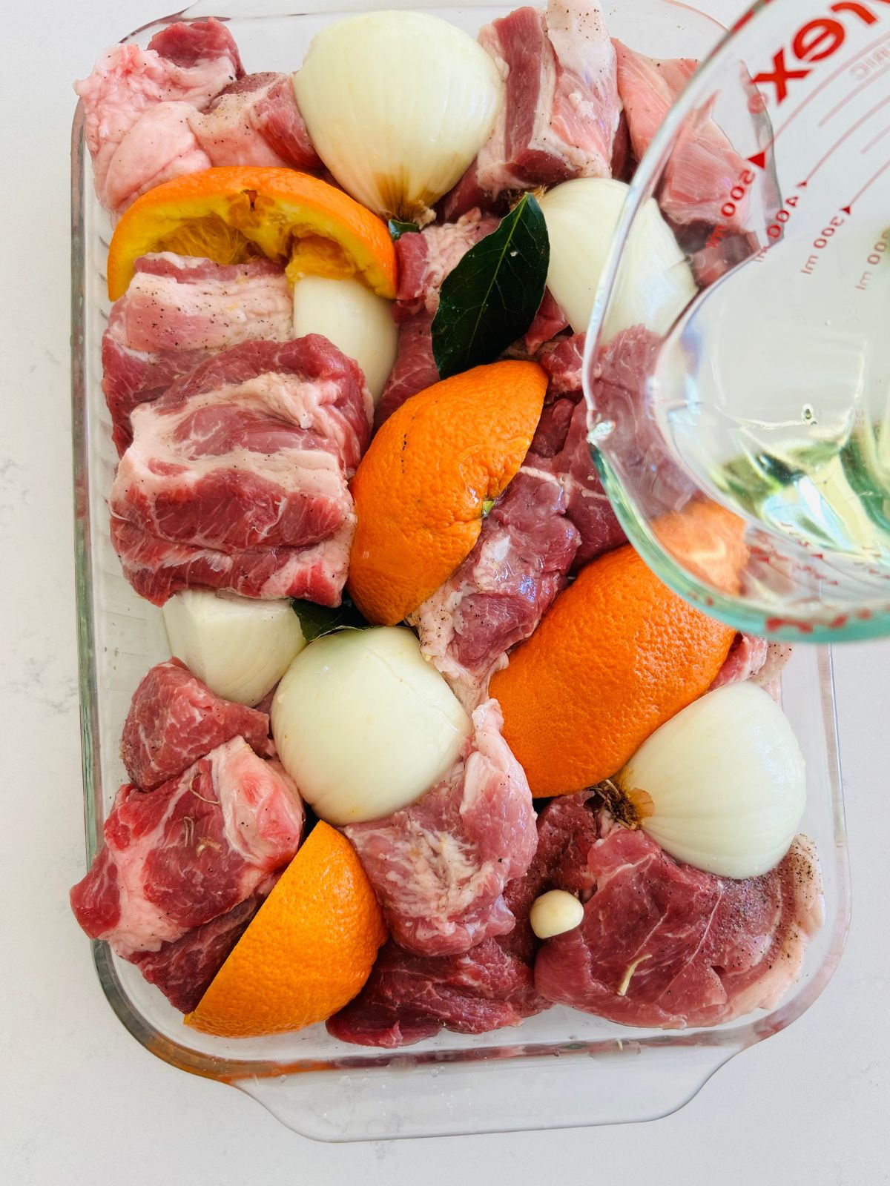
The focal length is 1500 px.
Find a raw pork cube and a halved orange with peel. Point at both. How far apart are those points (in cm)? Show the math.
Raw pork cube: pixel (682, 936), depth: about 44.2 cm
Halved orange with peel: pixel (255, 225), depth: about 44.5 cm
Offset in the image plane: about 24.4 cm
Depth offset = 44.5 - 44.2 = 0.3 cm
Total distance = sqrt(offset in the image plane^2 + depth offset^2) = sqrt(24.4^2 + 0.3^2) = 24.4 cm
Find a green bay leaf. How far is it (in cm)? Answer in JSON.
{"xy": [492, 290], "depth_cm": 43.5}
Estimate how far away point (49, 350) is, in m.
0.530
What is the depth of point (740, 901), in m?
0.449
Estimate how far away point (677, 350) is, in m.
0.395
